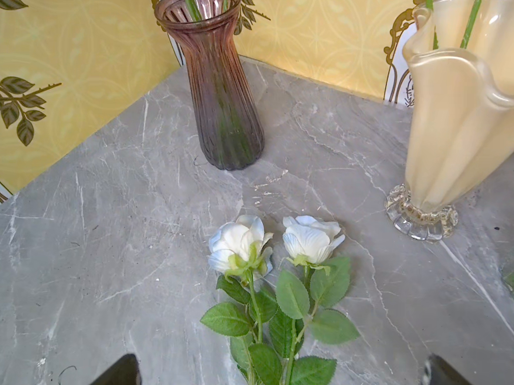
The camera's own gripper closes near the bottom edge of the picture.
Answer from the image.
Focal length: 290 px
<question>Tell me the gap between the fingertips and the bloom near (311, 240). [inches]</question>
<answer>Roughly 9.2 inches.</answer>
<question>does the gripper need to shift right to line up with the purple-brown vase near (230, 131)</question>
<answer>No</answer>
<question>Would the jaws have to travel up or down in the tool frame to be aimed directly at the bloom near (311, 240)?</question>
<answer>For pointing at the bloom near (311, 240), the required vertical shift in the end effector's frame is down.</answer>
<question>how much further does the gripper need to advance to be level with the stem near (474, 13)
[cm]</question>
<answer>23.9 centimetres ahead.</answer>
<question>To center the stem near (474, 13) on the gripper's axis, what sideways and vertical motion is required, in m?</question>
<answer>The in-plane displacement from the gripper axis to the stem near (474, 13) amounts to 0.171 metres to the right and 0.112 metres up.</answer>
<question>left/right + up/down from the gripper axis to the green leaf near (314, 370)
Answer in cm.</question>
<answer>The gripper should go 3.9 centimetres to the right and 19.3 centimetres down.</answer>
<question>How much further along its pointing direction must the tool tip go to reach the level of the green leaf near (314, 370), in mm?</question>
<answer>About 137 millimetres, forward only.</answer>
